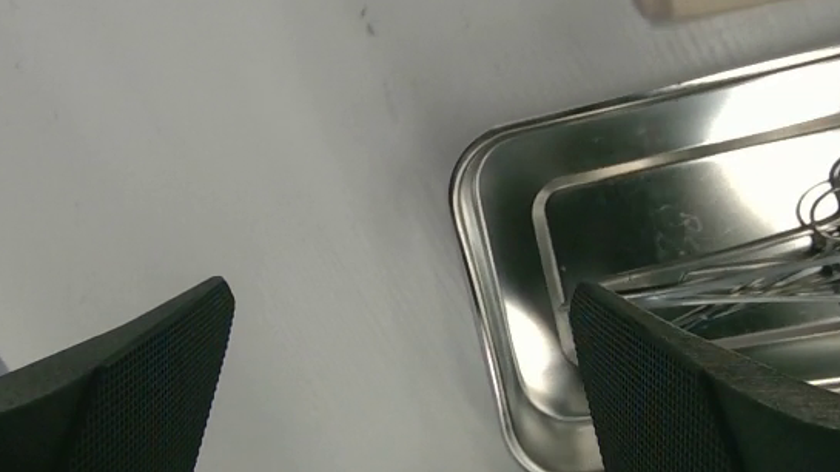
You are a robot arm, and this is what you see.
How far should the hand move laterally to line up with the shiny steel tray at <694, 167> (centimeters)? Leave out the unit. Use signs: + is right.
+12.8

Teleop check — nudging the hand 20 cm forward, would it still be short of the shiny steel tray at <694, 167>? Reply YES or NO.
NO.

